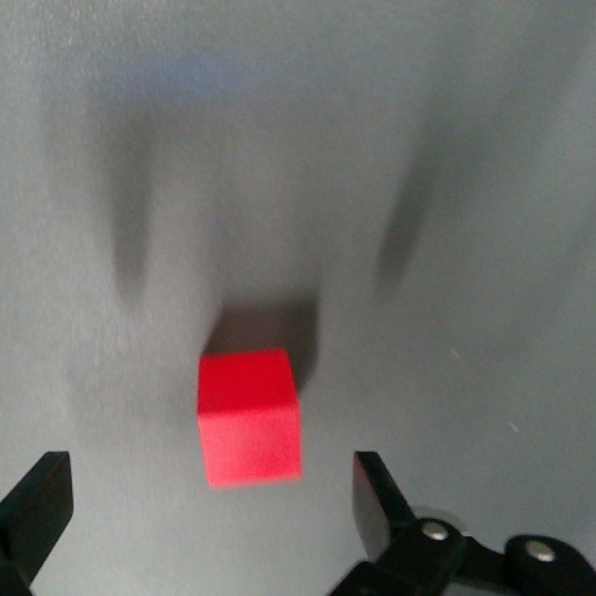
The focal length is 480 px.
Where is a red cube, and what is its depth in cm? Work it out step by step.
Position in the image: (248, 406)
Edge pixels: (242, 353), (254, 482)
Span in the image = sqrt((254 - 242)^2 + (482 - 353)^2) = 130 px
Actual span ≈ 4.7 cm
Distance = focal length * actual span / span in the image = 480 * 4.7 / 130 = 17.4 cm
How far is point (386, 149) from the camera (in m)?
0.155
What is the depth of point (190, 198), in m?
0.160
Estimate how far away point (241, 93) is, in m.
0.145
